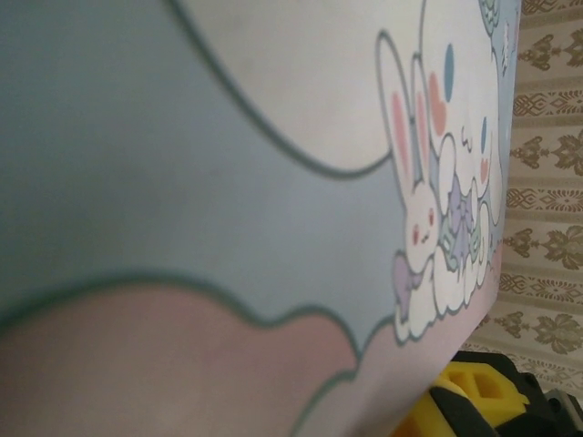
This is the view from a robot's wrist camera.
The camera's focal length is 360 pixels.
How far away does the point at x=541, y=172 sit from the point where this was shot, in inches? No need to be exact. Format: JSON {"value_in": 21}
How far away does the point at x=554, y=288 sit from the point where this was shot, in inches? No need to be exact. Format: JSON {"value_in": 21}
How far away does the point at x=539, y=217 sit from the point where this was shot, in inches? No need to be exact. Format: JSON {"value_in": 21}
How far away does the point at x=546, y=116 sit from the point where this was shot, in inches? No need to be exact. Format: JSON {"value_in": 20}
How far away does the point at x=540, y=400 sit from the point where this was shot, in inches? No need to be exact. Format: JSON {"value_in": 6}
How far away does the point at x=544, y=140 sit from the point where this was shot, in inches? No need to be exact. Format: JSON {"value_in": 20}
